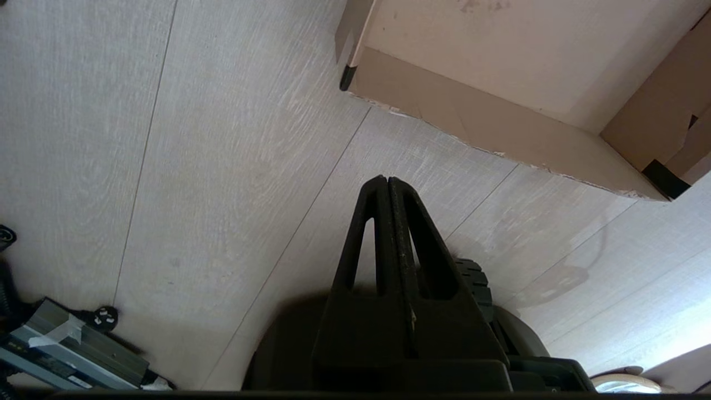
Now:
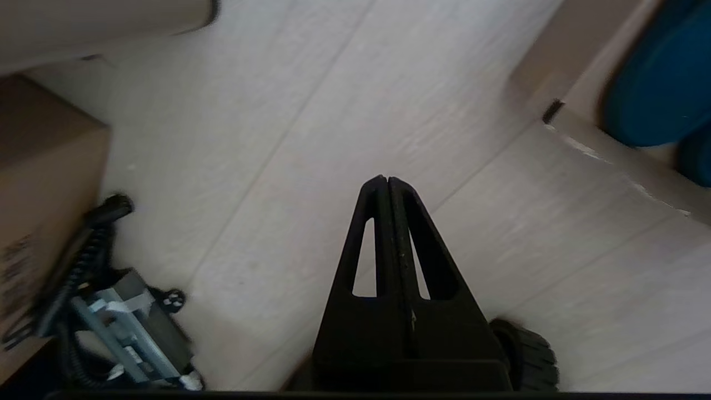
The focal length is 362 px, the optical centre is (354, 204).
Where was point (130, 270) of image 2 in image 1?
[43, 300]
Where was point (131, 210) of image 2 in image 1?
[13, 238]
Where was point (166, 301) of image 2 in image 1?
[97, 321]
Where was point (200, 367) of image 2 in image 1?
[163, 372]
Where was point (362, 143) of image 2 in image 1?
[238, 109]
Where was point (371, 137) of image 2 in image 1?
[245, 101]
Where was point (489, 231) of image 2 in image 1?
[398, 172]
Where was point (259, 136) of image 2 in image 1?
[123, 126]
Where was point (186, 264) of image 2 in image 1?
[103, 278]
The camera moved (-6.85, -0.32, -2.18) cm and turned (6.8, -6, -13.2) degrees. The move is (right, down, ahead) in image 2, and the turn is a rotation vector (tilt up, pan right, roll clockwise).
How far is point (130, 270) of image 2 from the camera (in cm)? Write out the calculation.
Same point in image 1: (43, 300)
Lens distortion: small
With the camera's turn undone = (43, 300) rotated by (-6.8, 6, 13.2) degrees = (79, 271)
Parallax in x = 79 - 130 = -51 px
Pixels from centre = 79 - 354 = -275 px
Depth = (focal length * move right - pixels from centre * move ahead) / parallax = (362 * (-6.85) - (-275) * (-2.18)) / (-51) = (-2479.7 - 599.5) / (-51) = -3079.2 / (-51) = 60.4 cm
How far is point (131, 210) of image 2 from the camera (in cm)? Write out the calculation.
Same point in image 1: (13, 238)
Lens distortion: small
With the camera's turn undone = (13, 238) rotated by (-6.8, 6, 13.2) degrees = (73, 208)
Parallax in x = 73 - 131 = -58 px
Pixels from centre = 73 - 354 = -281 px
Depth = (focal length * move right - pixels from centre * move ahead) / parallax = (362 * (-6.85) - (-281) * (-2.18)) / (-58) = (-2479.7 - 612.58) / (-58) = -3092.28 / (-58) = 53.3 cm
